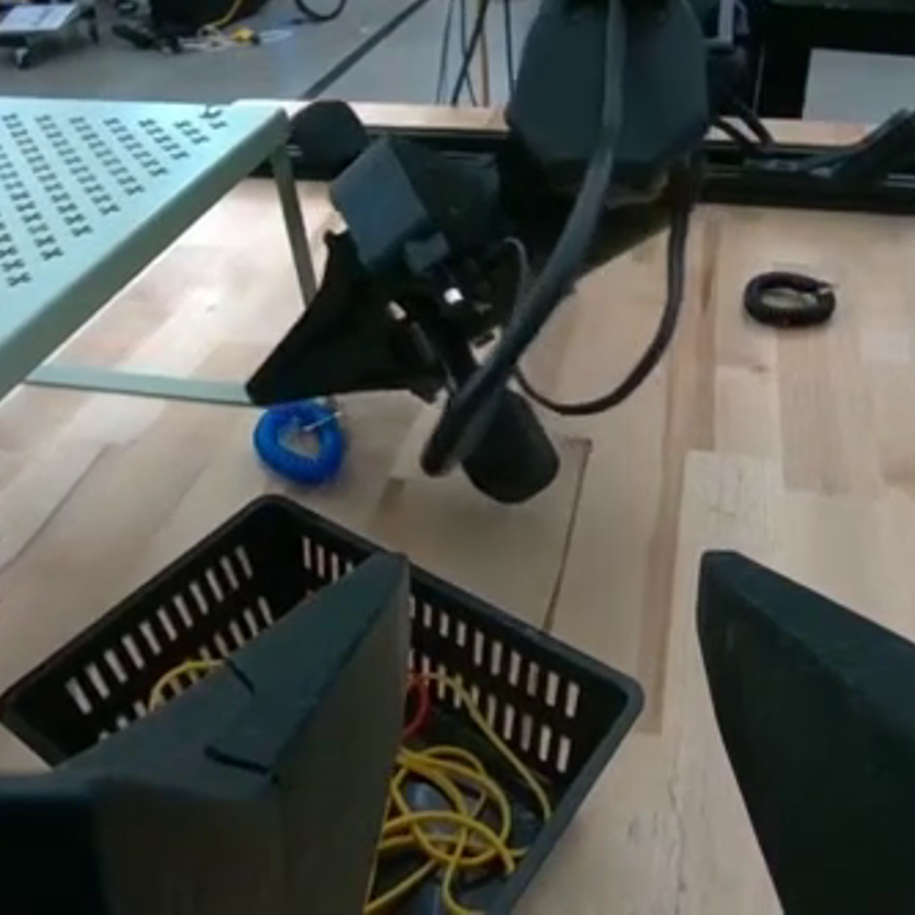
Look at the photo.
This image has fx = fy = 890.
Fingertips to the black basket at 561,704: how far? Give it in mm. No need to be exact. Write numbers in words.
One hundred sixty-nine millimetres.
